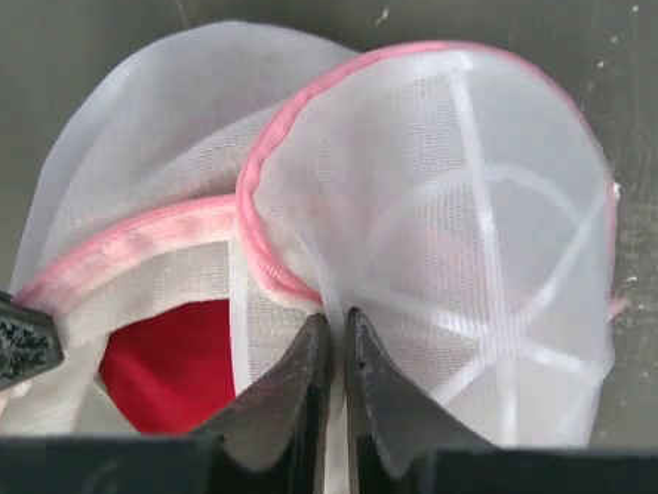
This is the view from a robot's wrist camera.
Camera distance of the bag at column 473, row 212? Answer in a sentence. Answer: Seen from the camera, the bag at column 473, row 212 lies at a depth of 6.3 inches.
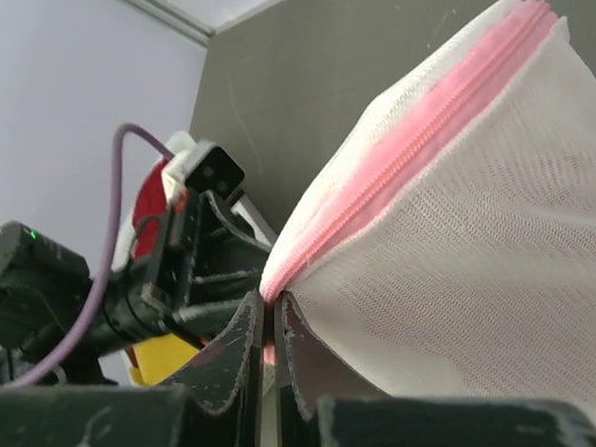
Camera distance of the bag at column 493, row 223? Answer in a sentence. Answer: Seen from the camera, the bag at column 493, row 223 lies at a depth of 6.2 inches.
